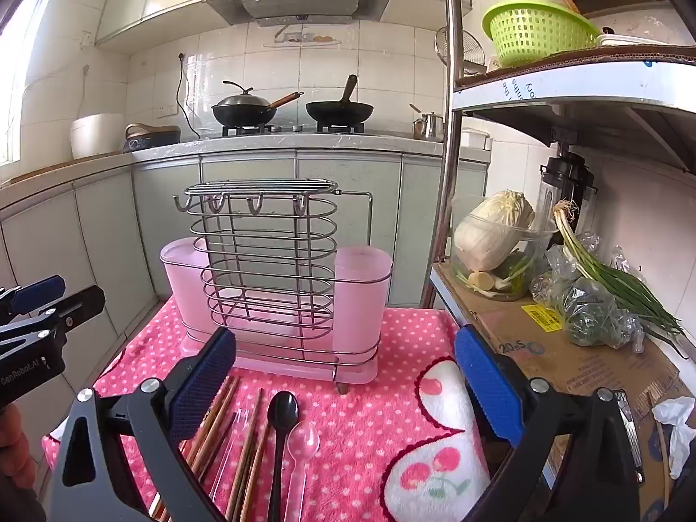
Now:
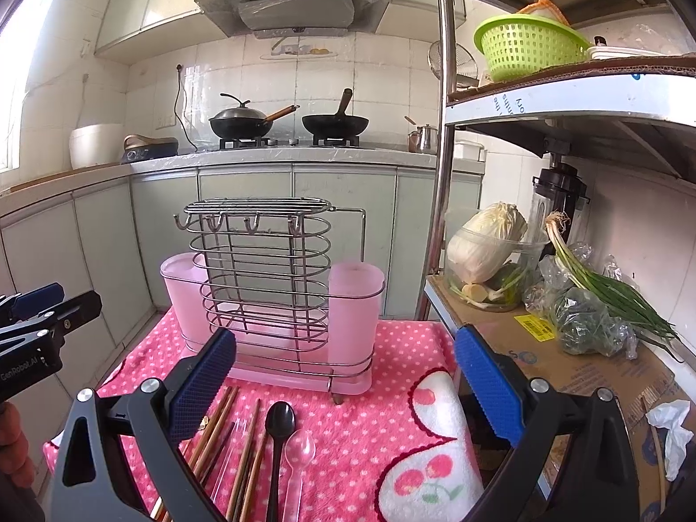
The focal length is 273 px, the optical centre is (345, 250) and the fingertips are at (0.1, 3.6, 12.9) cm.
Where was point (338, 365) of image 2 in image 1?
[343, 353]
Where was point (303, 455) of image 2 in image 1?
[306, 447]
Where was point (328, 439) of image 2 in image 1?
[332, 431]
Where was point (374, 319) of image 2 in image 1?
[380, 305]
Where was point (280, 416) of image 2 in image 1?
[282, 407]
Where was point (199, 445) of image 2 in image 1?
[198, 437]
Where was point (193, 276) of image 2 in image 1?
[193, 260]
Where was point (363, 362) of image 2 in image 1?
[369, 351]
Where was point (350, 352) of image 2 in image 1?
[355, 339]
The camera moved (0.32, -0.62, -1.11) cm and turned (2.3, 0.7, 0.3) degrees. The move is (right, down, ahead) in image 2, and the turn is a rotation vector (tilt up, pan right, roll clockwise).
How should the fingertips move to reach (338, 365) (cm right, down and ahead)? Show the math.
Same point in image 1: (343, 353)
Lens distortion: small
With the camera's turn undone = (343, 353) rotated by (-2.3, -0.7, -0.3) degrees = (340, 366)
Disparity in x = 340 - 338 = 2 px, too small to triangulate
Depth: about 30.6 cm
Right of the camera: about -0.9 cm
Down from the camera: about 13.7 cm
From the fingertips = (right, down, depth) - fingertips = (-0.9, 13.7, 30.6) - (0.1, 3.6, 12.9) = (-1.0, 10.1, 17.7) cm
Would the fingertips close on that exact spot? no
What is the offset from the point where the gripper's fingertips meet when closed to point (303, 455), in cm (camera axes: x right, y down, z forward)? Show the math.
Same point in image 1: (306, 447)
Lens distortion: too large to triangulate
Depth: about 23.0 cm
Right of the camera: about -4.5 cm
Down from the camera: about 22.1 cm
From the fingertips = (right, down, depth) - fingertips = (-4.5, 22.1, 23.0) - (0.1, 3.6, 12.9) = (-4.6, 18.5, 10.1) cm
Would the fingertips close on that exact spot? no
